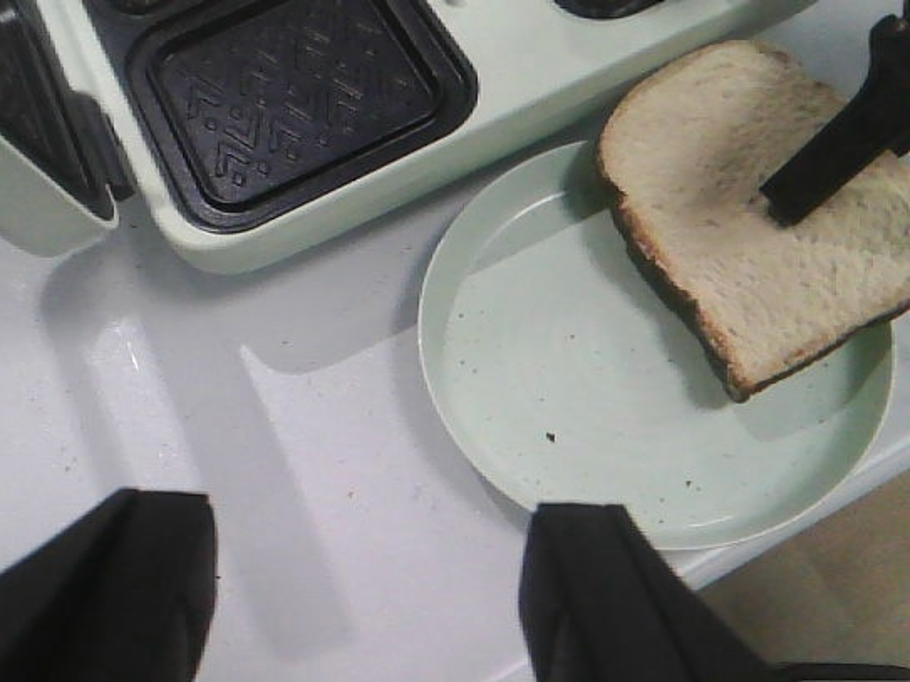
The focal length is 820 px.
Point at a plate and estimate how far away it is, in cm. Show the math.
Position in the image: (577, 392)
Endpoints: (436, 252), (830, 491)
Span in pixels = sqrt((830 - 436)^2 + (491 - 252)^2) = 461 px
Physical span ≈ 17.8 cm
Depth = focal length * physical span / span in pixels = 820 * 17.8 / 461 = 31.7 cm
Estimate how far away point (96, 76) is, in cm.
36.7
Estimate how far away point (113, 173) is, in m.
0.328
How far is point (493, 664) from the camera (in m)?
0.313
